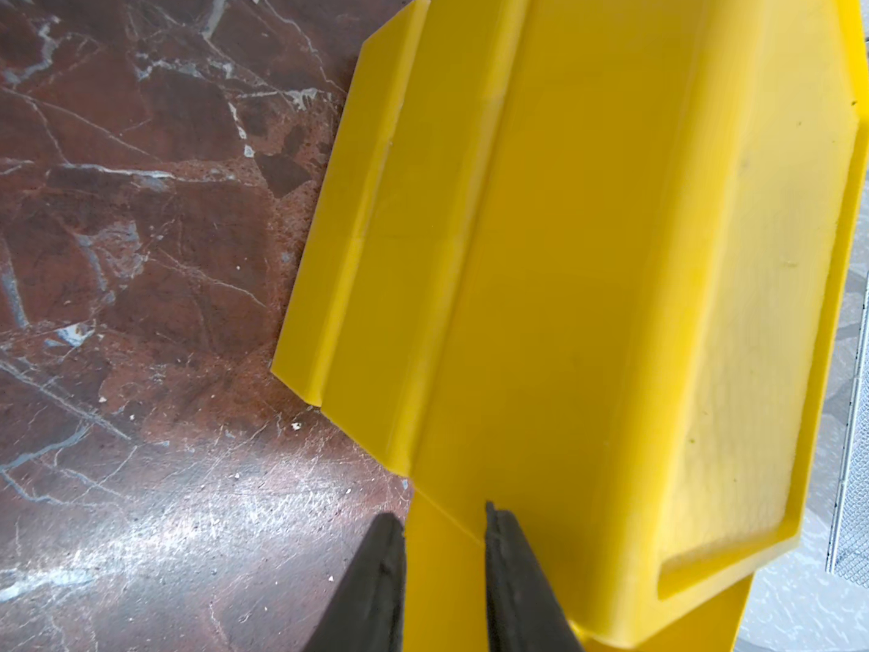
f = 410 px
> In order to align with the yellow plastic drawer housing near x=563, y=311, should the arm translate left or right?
My answer: right.
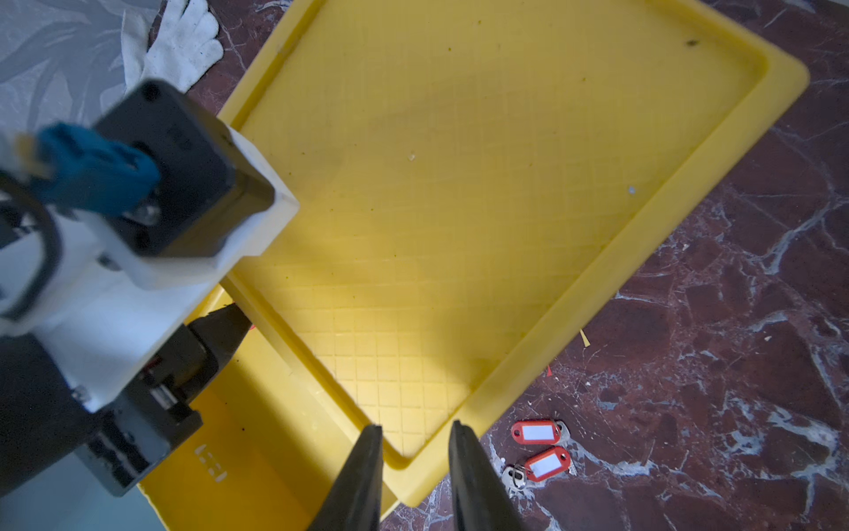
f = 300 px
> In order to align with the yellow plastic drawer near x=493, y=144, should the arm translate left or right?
My answer: right.
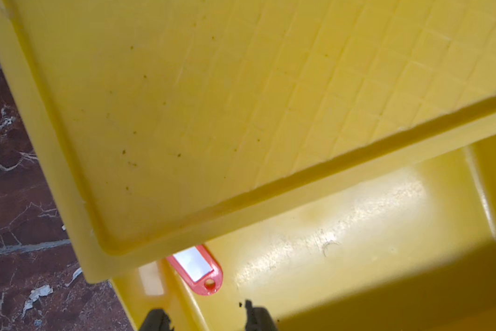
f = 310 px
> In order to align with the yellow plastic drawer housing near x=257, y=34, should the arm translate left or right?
My answer: right.
